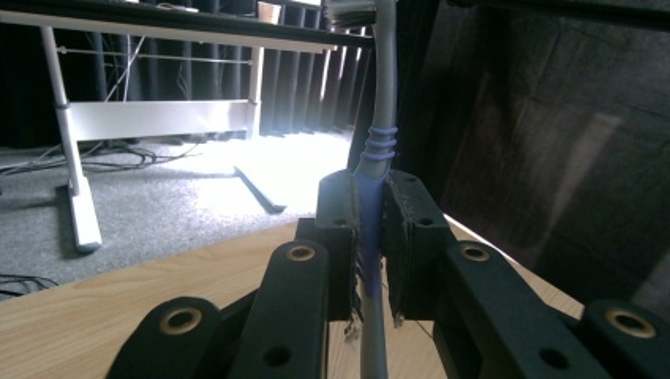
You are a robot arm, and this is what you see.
the spot at pixel 277,32 to the toothbrush at 373,213 dist: 1.071 metres.
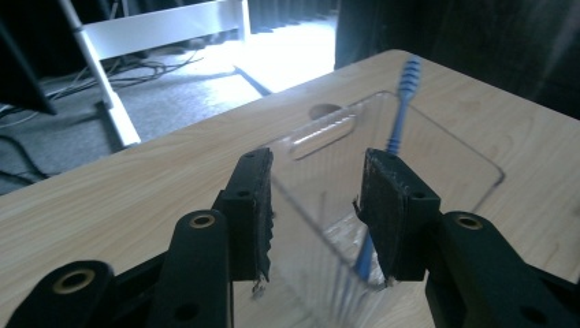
the spot at pixel 153,234 to the spot at pixel 34,108 dist: 1.324 metres.
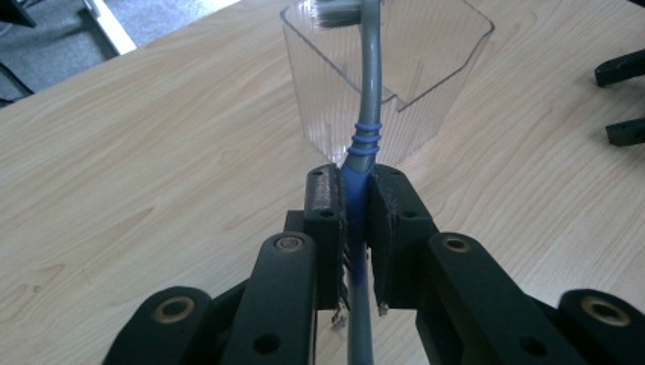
the grey toothbrush at 370,84 to the spot at pixel 190,184 dist: 0.224 metres.
